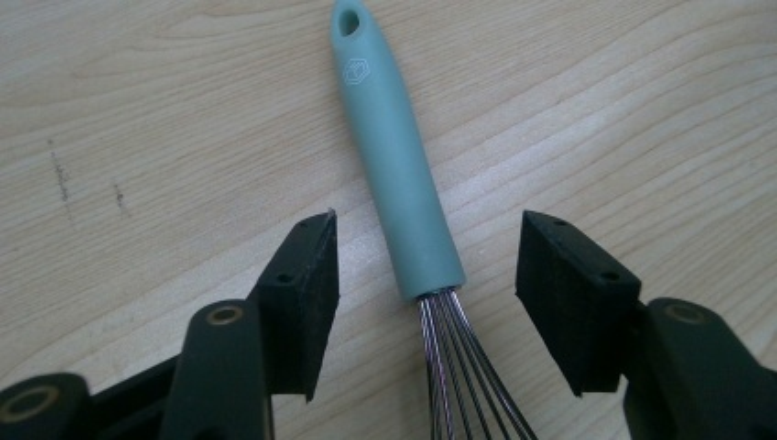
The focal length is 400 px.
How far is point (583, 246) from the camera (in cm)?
8.2
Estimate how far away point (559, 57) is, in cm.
16.8
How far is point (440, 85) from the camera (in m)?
0.167
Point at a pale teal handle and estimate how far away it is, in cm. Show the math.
Pixel: (372, 94)
Edge pixels: (362, 154), (418, 136)
Span in the image = sqrt((418 - 362)^2 + (154 - 136)^2) = 59 px
Physical span ≈ 2.1 cm
Depth = focal length * physical span / span in the image = 400 * 2.1 / 59 = 14.2 cm
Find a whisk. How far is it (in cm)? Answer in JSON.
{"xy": [468, 391], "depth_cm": 12.8}
